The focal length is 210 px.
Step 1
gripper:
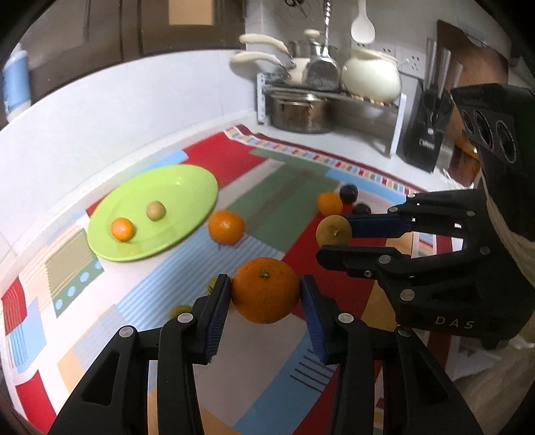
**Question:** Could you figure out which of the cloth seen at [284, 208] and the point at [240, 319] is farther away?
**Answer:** cloth seen at [284, 208]

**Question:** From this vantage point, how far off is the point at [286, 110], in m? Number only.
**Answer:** 0.475

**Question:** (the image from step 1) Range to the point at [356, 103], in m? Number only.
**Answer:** 0.534

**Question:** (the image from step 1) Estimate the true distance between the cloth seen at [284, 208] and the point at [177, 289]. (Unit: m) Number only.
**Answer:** 0.169

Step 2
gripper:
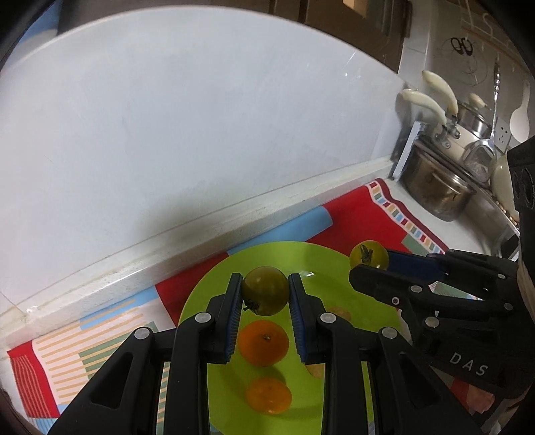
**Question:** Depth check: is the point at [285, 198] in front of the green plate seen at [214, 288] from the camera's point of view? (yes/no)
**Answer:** no

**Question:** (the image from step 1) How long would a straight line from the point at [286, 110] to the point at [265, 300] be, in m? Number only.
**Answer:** 0.508

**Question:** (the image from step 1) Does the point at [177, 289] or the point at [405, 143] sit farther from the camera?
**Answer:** point at [405, 143]

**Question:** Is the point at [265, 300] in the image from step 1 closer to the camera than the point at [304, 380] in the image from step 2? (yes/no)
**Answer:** yes

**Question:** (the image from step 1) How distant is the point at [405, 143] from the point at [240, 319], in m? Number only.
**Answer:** 0.566

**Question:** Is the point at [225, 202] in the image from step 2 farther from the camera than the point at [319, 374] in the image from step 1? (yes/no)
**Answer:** yes

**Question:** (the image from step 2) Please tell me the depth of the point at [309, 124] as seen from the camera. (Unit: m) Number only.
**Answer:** 0.198

